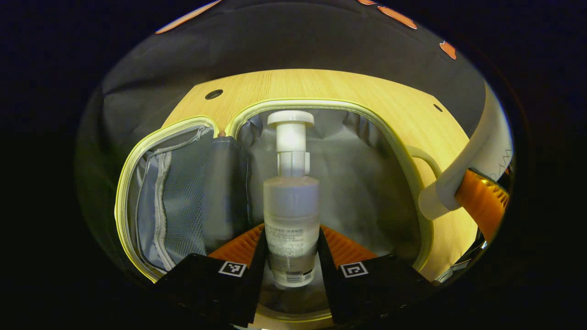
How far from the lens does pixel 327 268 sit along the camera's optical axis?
0.238 feet

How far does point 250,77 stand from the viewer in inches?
15.03

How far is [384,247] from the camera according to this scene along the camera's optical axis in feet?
0.46

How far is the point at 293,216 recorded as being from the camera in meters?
0.10

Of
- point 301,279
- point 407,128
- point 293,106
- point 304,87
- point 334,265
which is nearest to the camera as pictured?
point 334,265

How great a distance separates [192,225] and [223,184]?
0.273ft

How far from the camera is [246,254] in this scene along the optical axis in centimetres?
8.3

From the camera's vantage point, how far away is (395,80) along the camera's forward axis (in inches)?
15.72

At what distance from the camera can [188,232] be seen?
131mm

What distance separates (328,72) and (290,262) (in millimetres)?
570

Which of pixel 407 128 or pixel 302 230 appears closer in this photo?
pixel 302 230

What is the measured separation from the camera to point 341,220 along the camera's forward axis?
0.17 m

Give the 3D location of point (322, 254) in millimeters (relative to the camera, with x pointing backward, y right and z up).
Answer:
(-94, 23, -75)

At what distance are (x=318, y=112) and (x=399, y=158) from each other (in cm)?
13.2

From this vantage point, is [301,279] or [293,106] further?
[293,106]

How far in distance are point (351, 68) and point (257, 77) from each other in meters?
0.34

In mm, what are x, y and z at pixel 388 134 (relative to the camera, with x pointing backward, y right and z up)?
(-157, 124, 49)

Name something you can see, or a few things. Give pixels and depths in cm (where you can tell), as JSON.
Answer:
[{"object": "tabletop", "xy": [321, 84], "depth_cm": 36.2}, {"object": "suitcase", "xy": [414, 183]}, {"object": "pump bottle", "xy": [291, 215], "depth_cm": 9.8}]
